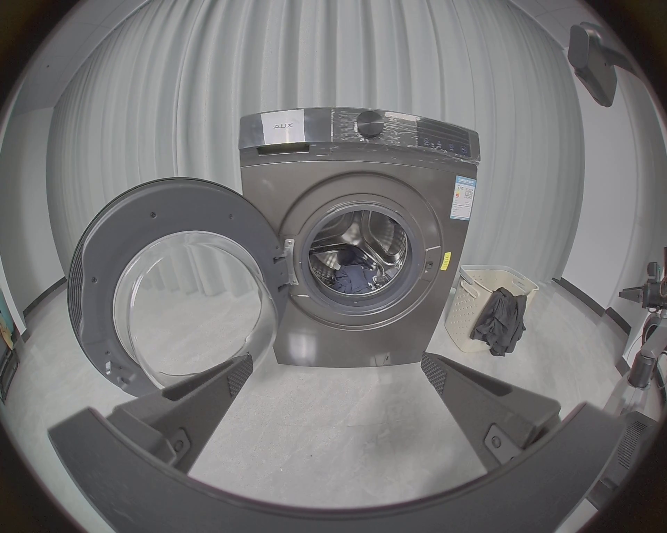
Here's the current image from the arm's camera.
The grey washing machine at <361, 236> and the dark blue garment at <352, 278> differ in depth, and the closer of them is the dark blue garment.
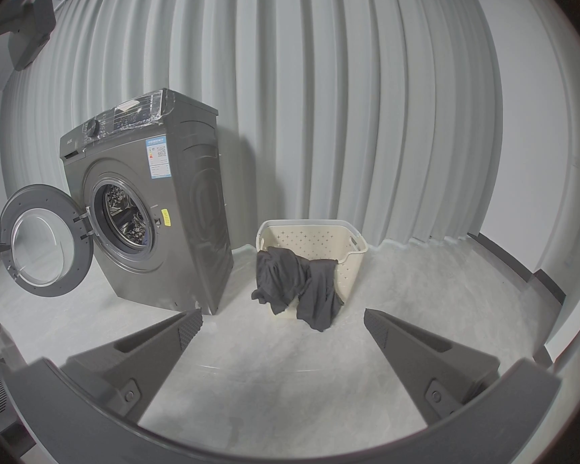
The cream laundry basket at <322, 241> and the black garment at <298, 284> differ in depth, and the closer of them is the black garment.
